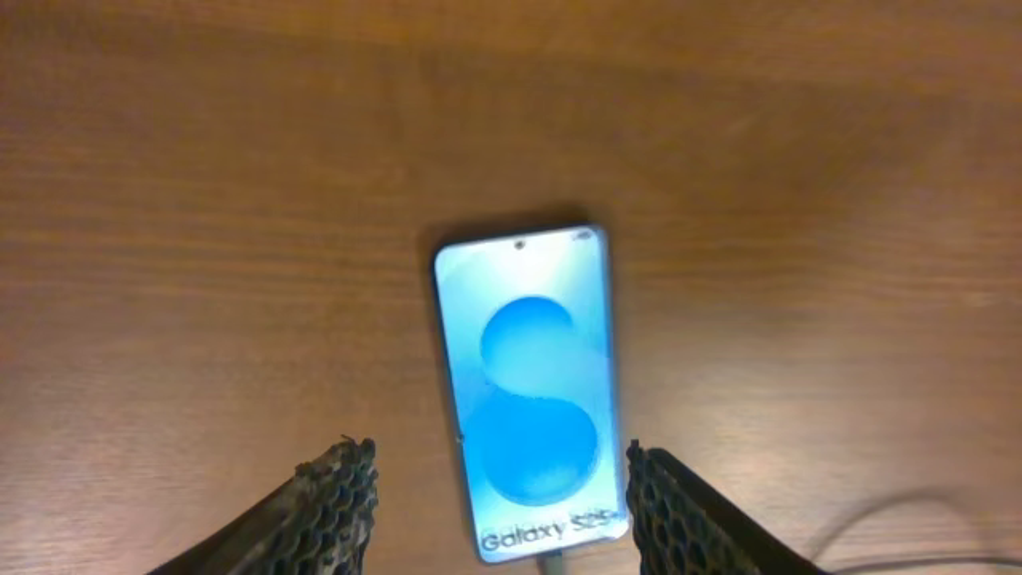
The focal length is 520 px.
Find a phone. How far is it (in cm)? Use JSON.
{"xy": [522, 281], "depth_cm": 21.0}
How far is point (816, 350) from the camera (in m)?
0.259
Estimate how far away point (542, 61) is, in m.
0.201
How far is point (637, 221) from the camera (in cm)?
22.4
